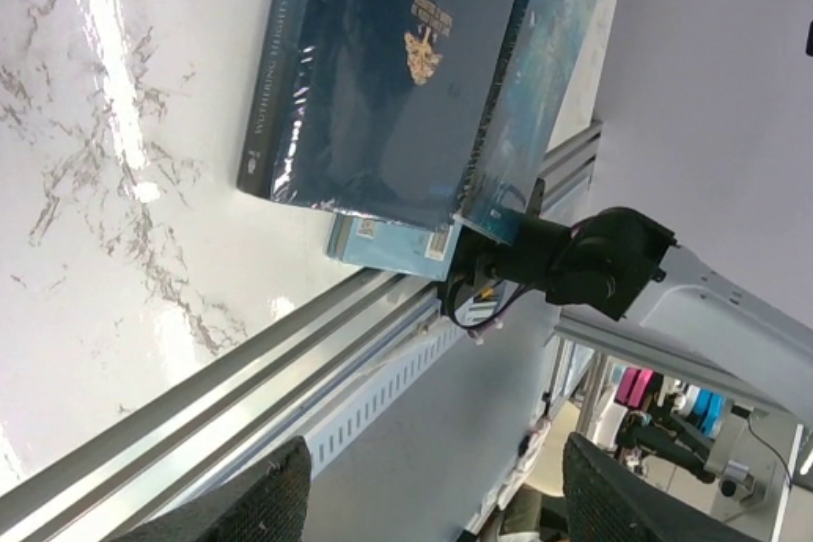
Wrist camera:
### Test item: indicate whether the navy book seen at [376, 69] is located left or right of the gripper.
left

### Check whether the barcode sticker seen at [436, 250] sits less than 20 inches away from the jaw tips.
yes

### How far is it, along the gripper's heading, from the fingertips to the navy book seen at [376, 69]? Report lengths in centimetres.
approx. 21.4 centimetres

